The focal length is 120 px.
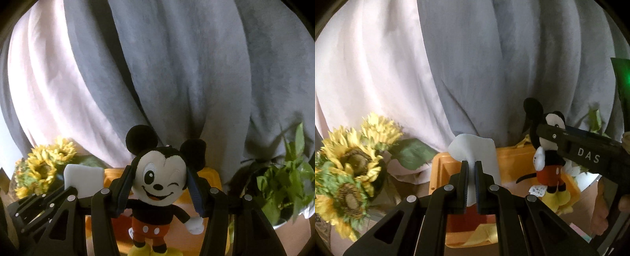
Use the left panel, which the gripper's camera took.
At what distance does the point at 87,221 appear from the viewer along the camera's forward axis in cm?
17.9

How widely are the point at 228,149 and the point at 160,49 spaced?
19.6 centimetres

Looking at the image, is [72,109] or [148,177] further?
[72,109]

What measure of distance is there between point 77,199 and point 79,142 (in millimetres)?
266

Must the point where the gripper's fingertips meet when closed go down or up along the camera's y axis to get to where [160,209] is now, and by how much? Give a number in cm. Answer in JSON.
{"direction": "down", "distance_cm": 3.7}

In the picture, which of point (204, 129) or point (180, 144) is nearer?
point (204, 129)

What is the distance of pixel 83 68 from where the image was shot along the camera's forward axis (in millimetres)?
169

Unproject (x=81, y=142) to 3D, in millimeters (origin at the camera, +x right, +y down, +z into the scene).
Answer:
(-205, 20, 274)

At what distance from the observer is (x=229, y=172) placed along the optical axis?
9.16 inches

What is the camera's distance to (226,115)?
14.2cm

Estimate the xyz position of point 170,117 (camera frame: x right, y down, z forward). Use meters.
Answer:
(0.020, -0.031, 0.213)

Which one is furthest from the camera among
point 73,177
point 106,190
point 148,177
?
point 73,177

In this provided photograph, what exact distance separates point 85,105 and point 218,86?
30.2 centimetres

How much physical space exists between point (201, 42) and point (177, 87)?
0.284 feet

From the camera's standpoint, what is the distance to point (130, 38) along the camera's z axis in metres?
0.130

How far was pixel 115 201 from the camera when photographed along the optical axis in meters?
0.069

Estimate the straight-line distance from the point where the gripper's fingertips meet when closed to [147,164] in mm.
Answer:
30

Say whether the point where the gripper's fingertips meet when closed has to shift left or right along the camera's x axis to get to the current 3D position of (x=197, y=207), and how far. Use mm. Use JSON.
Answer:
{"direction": "right", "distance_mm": 26}

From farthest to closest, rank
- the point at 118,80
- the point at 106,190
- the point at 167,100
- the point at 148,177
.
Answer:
the point at 167,100
the point at 118,80
the point at 148,177
the point at 106,190

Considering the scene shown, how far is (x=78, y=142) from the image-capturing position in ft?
0.909

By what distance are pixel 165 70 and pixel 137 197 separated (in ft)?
0.570

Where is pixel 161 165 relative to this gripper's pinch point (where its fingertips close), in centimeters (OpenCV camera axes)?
(0.1, -1.1, -2.9)

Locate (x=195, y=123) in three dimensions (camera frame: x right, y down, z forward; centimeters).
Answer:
(7.5, -2.4, 23.9)

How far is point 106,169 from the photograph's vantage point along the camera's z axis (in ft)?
0.974

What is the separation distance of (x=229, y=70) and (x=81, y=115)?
315mm

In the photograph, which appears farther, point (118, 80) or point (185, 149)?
point (118, 80)

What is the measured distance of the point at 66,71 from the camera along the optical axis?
8.21 inches
